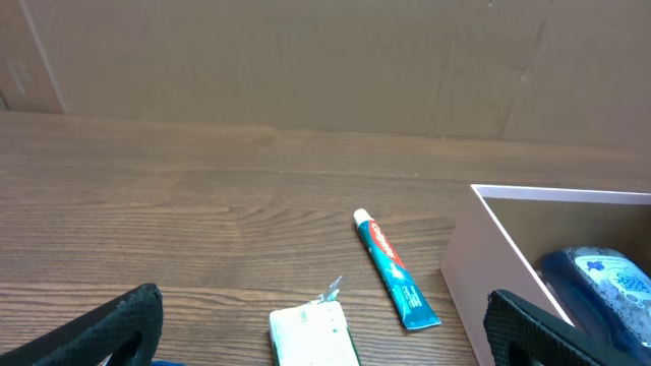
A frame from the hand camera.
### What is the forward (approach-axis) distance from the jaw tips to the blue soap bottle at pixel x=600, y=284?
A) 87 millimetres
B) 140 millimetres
B)

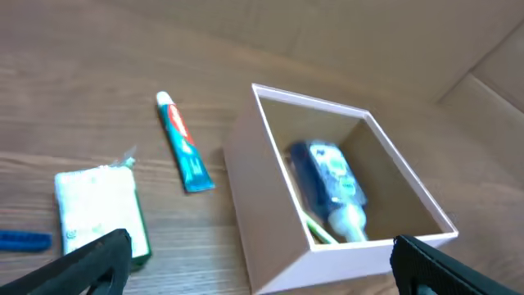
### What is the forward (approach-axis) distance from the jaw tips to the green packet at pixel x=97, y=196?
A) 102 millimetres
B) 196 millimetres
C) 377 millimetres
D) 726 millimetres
A)

